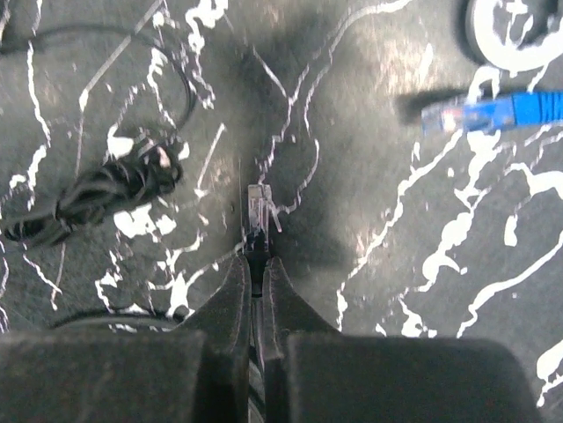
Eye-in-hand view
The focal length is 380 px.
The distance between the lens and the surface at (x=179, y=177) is 14.0 cm.
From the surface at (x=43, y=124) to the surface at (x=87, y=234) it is 4.5 cm.
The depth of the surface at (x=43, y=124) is 13.5 cm.
